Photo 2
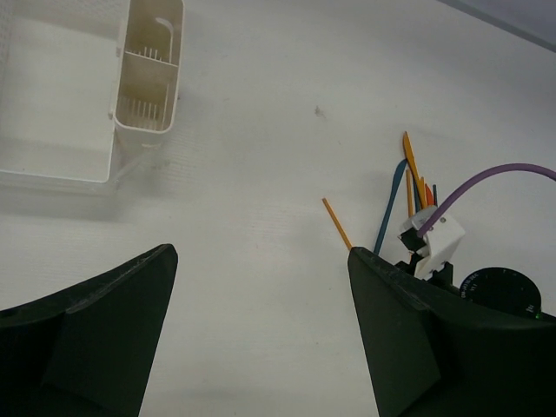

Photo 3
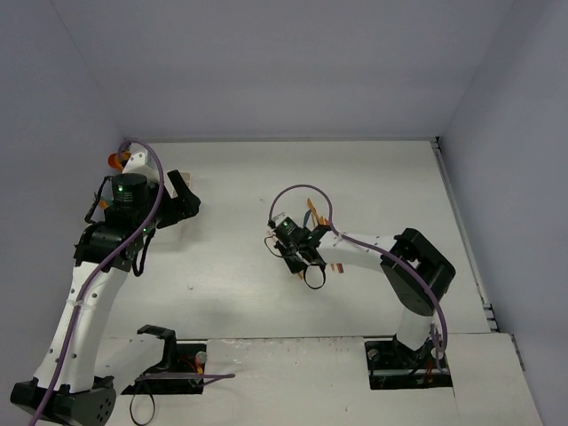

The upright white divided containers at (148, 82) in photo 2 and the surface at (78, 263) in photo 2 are 20.2 cm apart.
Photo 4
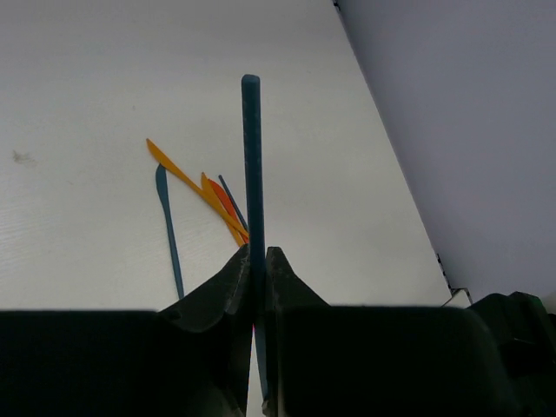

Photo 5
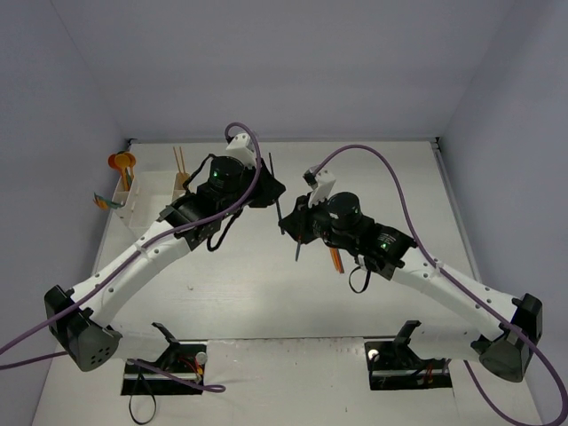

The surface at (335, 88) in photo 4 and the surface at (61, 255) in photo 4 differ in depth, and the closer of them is the surface at (61, 255) in photo 4.
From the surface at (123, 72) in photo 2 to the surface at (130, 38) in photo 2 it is 3.6 cm.
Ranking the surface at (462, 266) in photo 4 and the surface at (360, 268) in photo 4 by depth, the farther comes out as the surface at (462, 266) in photo 4.
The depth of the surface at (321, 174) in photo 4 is 57.8 cm.
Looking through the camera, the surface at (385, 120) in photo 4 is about 75.2 cm away.
